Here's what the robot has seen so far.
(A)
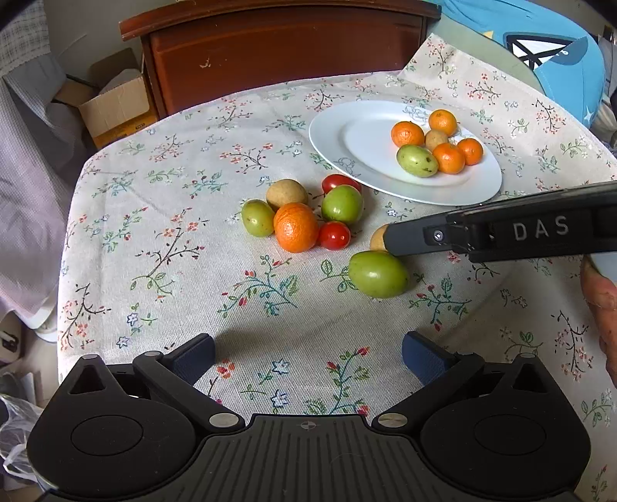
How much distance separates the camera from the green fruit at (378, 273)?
154 millimetres
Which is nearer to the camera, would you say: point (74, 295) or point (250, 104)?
point (74, 295)
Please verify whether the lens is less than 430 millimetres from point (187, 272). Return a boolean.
true
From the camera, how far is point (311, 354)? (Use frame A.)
149 millimetres
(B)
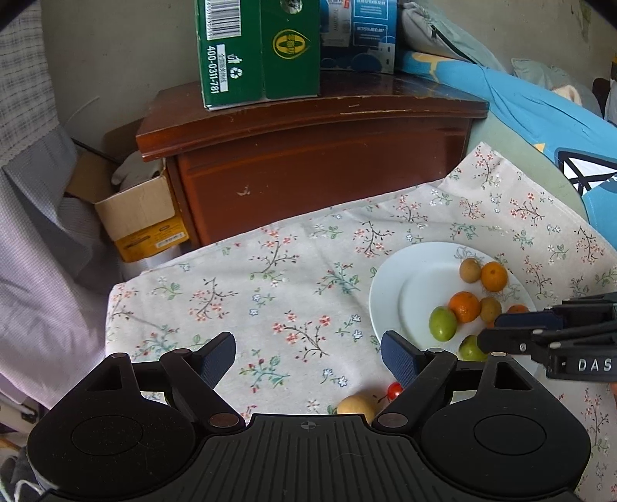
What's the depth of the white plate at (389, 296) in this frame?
278 millimetres
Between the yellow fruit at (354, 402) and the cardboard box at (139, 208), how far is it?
391 millimetres
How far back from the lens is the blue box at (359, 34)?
397 millimetres
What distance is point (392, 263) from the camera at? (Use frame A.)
156 millimetres
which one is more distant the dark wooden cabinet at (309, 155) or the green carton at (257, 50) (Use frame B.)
the dark wooden cabinet
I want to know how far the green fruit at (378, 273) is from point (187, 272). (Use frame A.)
123 millimetres
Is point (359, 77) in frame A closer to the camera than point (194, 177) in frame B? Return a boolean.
false
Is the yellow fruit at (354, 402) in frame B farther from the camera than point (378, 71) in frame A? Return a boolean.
false
